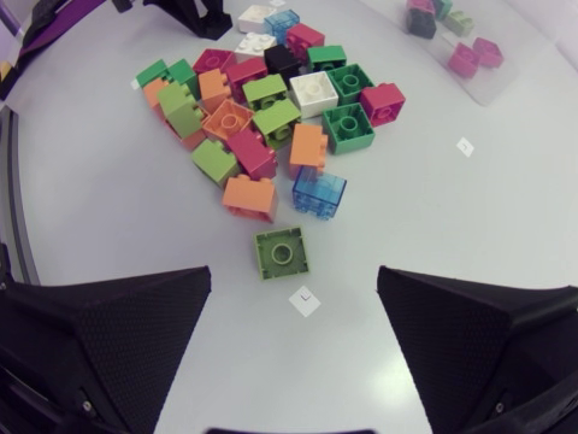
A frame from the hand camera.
Between the surface at (x=130, y=70) and the surface at (x=157, y=87), the nearer to the camera turns out to be the surface at (x=157, y=87).
The surface at (x=496, y=112) has a depth from the camera of 21.7cm.
Weighing the surface at (x=453, y=220) against the surface at (x=207, y=47) for camera distance, the nearer is the surface at (x=453, y=220).
The depth of the surface at (x=396, y=233) is 19.4cm.
